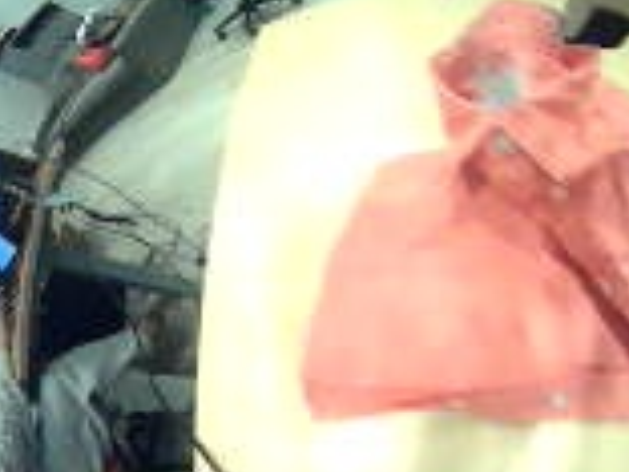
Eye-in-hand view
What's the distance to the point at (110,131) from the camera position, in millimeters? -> That's 2317 mm.
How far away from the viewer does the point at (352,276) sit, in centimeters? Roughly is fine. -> It's roughly 24 cm from the lens.
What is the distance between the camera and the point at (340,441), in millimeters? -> 207 mm or so.
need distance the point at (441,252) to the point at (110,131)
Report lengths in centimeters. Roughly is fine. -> Best guess: 289 cm.
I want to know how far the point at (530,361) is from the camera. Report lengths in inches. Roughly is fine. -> It's 6 in away.
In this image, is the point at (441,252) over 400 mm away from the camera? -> No
